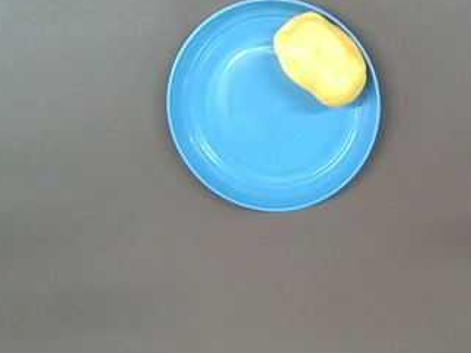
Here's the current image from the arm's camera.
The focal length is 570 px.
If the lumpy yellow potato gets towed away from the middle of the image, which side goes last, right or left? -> left
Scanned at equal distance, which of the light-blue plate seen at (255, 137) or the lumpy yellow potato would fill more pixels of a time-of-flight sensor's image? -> the light-blue plate
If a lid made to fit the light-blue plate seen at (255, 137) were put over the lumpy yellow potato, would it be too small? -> no
